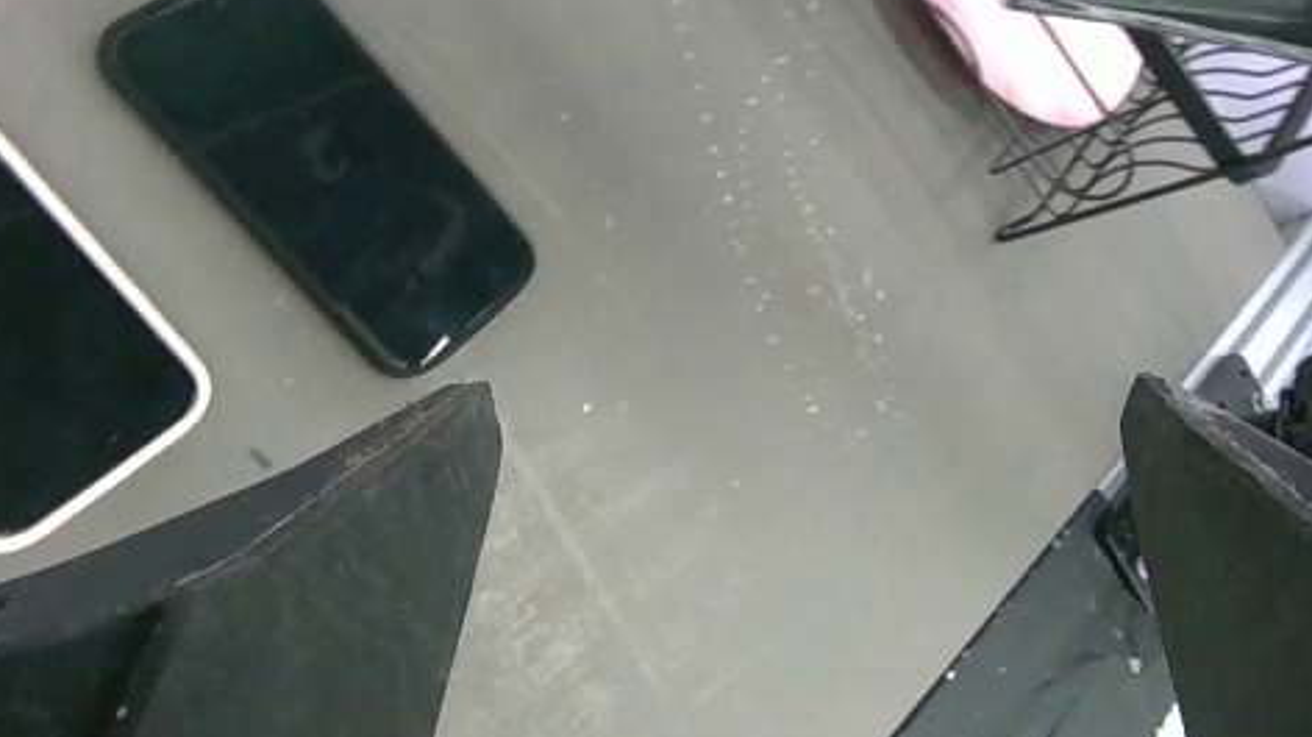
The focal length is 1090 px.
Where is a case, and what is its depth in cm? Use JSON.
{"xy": [6, 324], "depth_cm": 30.6}
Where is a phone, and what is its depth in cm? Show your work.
Location: (315, 157)
Edges: (242, 227), (395, 86)
Apparent size = sqrt((395 - 242)^2 + (227 - 86)^2) = 208 px
Real size ≈ 7.6 cm
Distance from the camera = focal length * real size / apparent size = 1090 * 7.6 / 208 = 39.8 cm
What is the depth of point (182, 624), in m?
0.076
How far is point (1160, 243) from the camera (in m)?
0.702
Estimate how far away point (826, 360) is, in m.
0.504
